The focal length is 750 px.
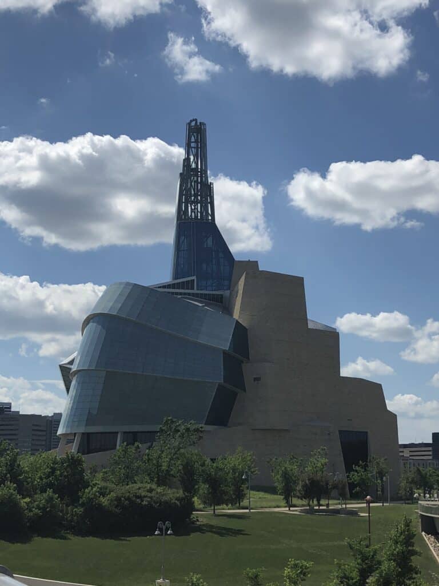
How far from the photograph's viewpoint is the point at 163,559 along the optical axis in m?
51.8

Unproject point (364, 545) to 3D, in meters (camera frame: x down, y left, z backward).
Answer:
(13.16, -7.58, -39.22)

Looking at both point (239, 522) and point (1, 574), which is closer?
point (1, 574)

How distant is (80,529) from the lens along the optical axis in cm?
6331

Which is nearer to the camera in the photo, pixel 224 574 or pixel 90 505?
pixel 224 574

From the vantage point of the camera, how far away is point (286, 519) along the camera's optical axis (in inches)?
2854

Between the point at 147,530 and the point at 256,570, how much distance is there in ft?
89.0

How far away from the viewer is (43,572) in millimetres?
48875

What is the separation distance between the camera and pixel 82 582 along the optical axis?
1854 inches

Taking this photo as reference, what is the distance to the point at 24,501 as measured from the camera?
63281mm

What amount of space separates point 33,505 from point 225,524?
17.5m

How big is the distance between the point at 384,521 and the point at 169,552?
957 inches

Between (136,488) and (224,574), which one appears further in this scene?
(136,488)

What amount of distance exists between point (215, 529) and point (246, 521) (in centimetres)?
561

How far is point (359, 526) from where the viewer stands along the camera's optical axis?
69.0 meters

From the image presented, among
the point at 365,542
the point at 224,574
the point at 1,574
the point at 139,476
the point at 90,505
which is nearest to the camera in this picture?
the point at 1,574

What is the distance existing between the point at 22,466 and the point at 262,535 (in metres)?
26.0

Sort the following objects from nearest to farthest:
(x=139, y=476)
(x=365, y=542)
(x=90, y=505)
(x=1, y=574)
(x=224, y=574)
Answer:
(x=1, y=574)
(x=365, y=542)
(x=224, y=574)
(x=90, y=505)
(x=139, y=476)

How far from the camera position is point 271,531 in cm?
6575

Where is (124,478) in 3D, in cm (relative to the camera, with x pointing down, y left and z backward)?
(1939, 995, -7862)

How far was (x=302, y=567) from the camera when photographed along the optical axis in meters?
38.3

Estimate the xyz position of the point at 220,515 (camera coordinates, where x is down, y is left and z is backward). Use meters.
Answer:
(22.23, -0.09, -75.31)

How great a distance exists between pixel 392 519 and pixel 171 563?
27.5 meters
